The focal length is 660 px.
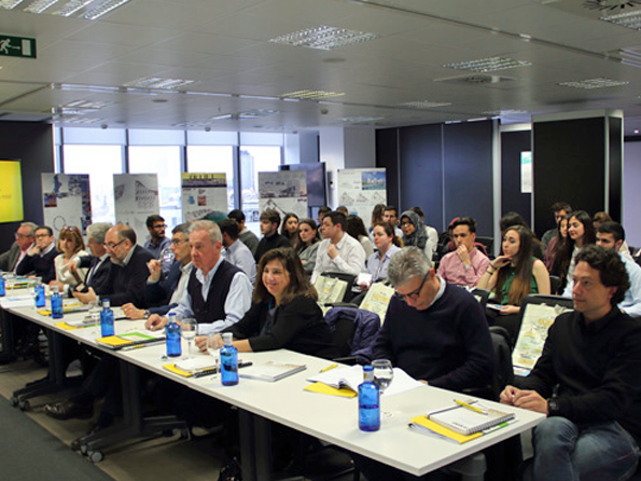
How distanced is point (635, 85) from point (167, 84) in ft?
20.7

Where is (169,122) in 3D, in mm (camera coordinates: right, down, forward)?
(-2811, -2199, 12510)

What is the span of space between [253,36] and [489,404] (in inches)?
157

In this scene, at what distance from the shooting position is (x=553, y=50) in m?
6.49

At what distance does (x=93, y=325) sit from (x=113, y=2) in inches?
88.1

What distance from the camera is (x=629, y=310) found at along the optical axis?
4418 mm

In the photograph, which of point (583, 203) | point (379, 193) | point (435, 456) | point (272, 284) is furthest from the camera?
point (379, 193)

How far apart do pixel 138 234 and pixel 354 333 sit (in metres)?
8.92

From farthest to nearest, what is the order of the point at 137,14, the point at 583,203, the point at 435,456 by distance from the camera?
the point at 583,203 → the point at 137,14 → the point at 435,456

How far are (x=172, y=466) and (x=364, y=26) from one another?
11.8 ft

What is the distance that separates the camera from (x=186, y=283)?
516 cm

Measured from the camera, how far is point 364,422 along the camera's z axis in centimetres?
245

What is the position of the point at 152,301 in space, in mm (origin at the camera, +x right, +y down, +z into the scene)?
(-1450, 527, 5757)

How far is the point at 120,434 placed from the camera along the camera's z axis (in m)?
4.40

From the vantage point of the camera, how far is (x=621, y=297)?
2832 millimetres

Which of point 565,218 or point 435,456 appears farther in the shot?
point 565,218

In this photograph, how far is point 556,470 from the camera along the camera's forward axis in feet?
8.04

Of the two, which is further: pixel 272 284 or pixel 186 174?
pixel 186 174

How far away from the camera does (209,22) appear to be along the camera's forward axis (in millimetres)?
5094

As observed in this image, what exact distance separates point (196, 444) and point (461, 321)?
2.30 metres

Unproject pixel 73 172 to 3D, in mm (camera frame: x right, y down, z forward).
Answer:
(-4943, -1368, 13460)

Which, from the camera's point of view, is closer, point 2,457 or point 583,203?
point 2,457

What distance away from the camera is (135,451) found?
451 cm
